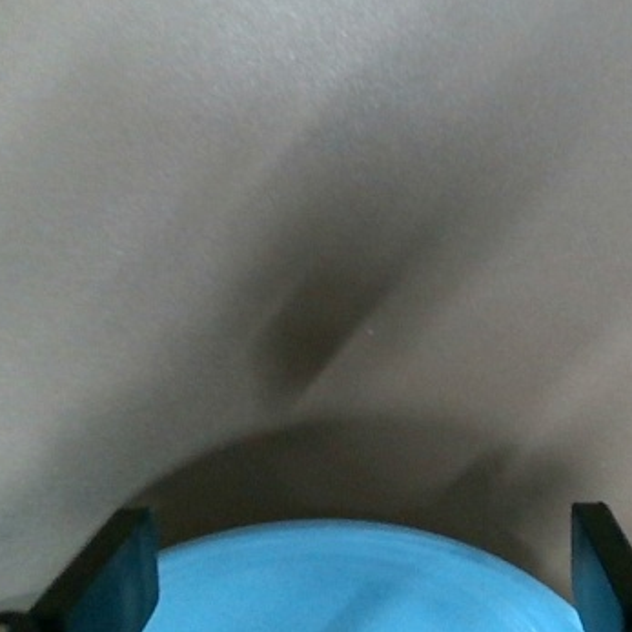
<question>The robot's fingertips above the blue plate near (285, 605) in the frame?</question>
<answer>Yes.</answer>
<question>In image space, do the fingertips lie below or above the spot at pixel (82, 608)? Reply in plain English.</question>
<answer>The fingertips appear above the spot at pixel (82, 608) in the picture.</answer>
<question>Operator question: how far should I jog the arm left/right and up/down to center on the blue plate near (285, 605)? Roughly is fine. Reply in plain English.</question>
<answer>It needs 2 cm to the left and 4 cm down.</answer>
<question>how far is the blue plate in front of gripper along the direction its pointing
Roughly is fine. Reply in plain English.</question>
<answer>The blue plate is 2 cm ahead.</answer>
